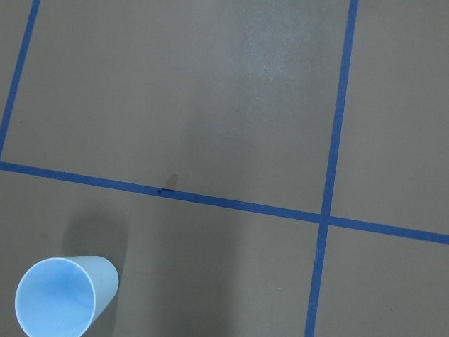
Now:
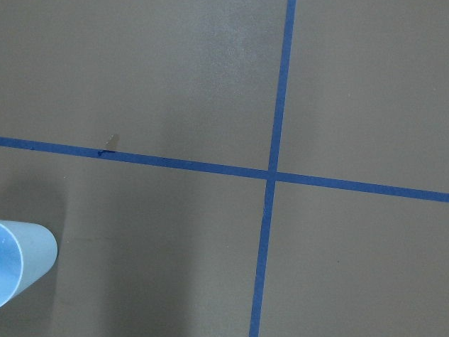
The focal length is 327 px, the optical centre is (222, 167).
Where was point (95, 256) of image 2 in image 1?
[152, 289]
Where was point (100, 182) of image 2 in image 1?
[159, 219]
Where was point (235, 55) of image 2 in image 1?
[291, 100]
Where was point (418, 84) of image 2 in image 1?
out of view
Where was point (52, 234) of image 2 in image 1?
[114, 266]
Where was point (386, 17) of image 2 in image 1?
[445, 62]
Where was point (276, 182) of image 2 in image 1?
[329, 226]
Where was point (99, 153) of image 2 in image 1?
[159, 191]
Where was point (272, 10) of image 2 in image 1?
[327, 56]
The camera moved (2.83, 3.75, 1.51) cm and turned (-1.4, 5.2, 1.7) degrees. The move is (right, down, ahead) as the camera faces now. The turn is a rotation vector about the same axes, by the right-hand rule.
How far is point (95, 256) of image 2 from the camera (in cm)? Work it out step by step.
Match in image 1: (152, 289)
Lens distortion: small
Corrected for the turn = (152, 289) rotated by (1.4, -5.2, -1.7) degrees = (125, 285)
Disparity in x = 125 - 95 = 30 px
Pixels from centre = 125 - 222 = -97 px
Depth = (focal length × move right - pixels from centre × move ahead) / disparity = (327 × 2.83 - (-97) × 1.51) / 30 = (925.41 - (-146.47)) / 30 = 1071.88 / 30 = 35.7 cm
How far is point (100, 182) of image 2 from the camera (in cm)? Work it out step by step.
Match in image 1: (159, 219)
Lens distortion: small
Corrected for the turn = (159, 219) rotated by (1.4, -5.2, -1.7) degrees = (129, 214)
Disparity in y = 214 - 182 = 32 px
Pixels from centre = 214 - 167 = 47 px
Depth = (focal length × move down - pixels from centre × move ahead) / disparity = (327 × 3.75 - 47 × 1.51) / 32 = (1226.25 - 70.97) / 32 = 1155.28 / 32 = 36.1 cm
